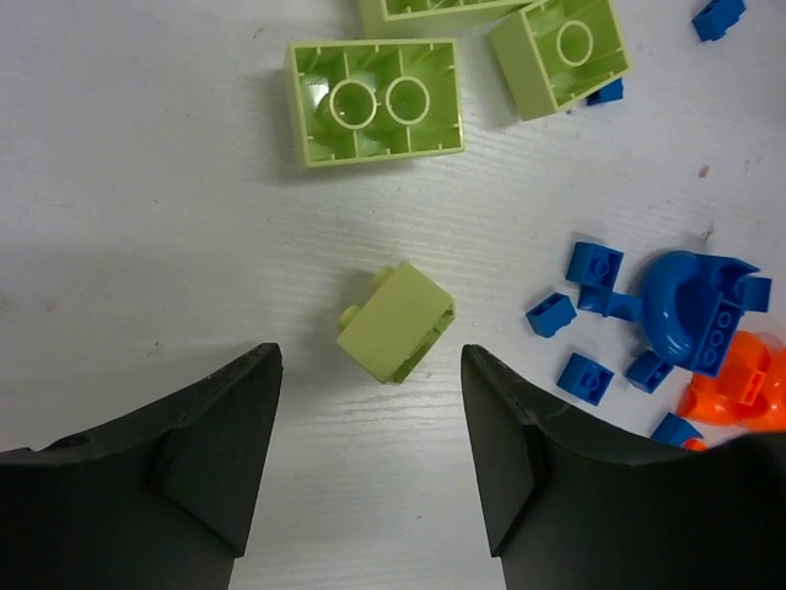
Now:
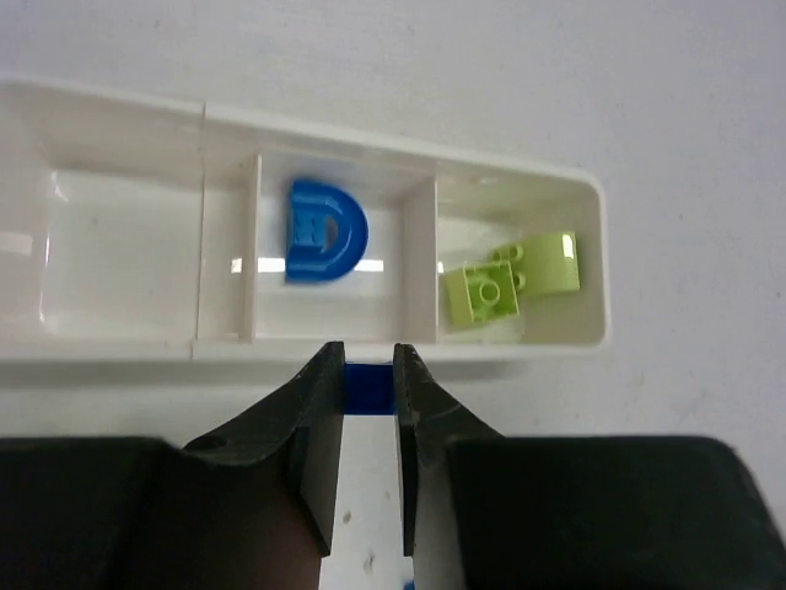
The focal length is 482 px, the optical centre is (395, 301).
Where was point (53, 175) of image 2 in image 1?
out of view
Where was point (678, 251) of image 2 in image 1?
out of view
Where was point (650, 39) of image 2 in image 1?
out of view
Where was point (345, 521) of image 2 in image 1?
[700, 176]
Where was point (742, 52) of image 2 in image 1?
out of view
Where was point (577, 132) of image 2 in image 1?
out of view
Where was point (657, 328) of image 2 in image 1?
out of view
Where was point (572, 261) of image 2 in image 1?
out of view
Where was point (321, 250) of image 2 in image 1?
out of view
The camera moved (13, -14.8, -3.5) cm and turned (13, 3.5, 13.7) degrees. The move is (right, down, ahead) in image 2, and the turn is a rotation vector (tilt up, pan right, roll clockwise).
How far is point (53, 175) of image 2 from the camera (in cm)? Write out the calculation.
In image 1: out of view, so can't triangulate
Depth by eye ~ 21.3 cm
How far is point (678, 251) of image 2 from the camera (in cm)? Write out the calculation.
In image 1: out of view, so can't triangulate
Depth by eye ~ 36.2 cm
